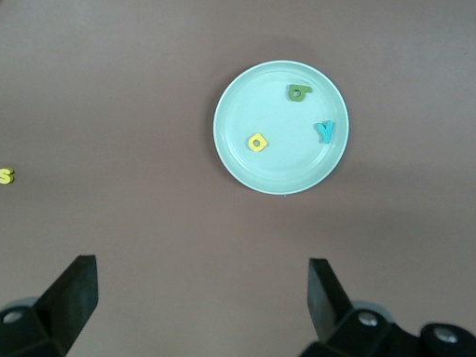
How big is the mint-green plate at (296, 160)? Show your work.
True span ~ 19.9 cm
Edge pixels: (213, 127), (348, 127)
Span in the image = 348 - 213 = 135 px
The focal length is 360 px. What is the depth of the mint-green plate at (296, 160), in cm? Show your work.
Depth = focal length * true span / span in the image = 360 * 19.9 / 135 = 53.1 cm
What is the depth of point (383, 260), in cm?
58.4
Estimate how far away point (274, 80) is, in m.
0.535
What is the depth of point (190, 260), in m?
0.590
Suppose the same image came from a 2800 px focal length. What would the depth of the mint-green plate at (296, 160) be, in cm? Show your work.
Depth = focal length * true span / span in the image = 2800 * 19.9 / 135 = 412.7 cm
